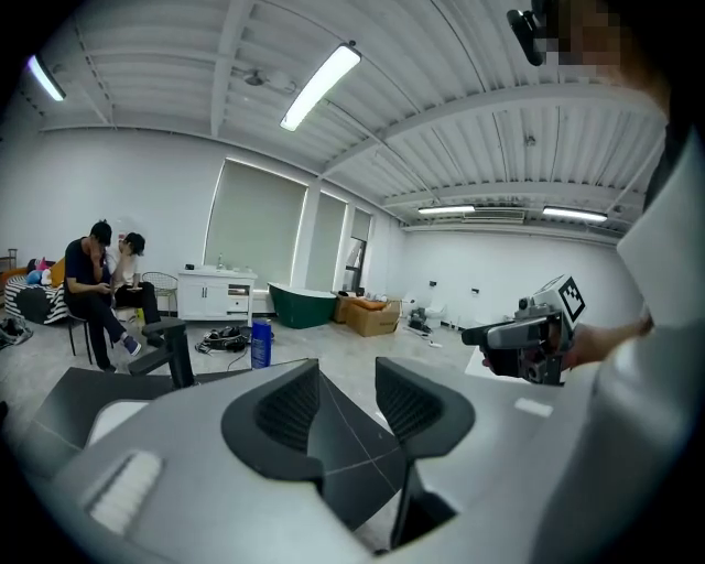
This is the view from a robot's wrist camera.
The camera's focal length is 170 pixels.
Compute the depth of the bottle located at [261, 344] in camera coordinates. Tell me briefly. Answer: The depth is 39 cm.
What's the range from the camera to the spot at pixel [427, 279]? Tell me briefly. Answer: Its depth is about 460 cm.
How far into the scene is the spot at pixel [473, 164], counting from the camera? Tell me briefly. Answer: Estimated at 190 cm.
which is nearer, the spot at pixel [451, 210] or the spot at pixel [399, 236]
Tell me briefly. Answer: Should be the spot at pixel [451, 210].
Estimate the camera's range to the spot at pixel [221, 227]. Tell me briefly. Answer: The spot at pixel [221, 227] sits about 222 cm away.
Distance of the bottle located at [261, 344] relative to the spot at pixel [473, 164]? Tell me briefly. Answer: About 323 cm, straight-line.
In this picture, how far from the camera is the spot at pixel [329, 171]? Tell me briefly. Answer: Somewhere near 267 cm.
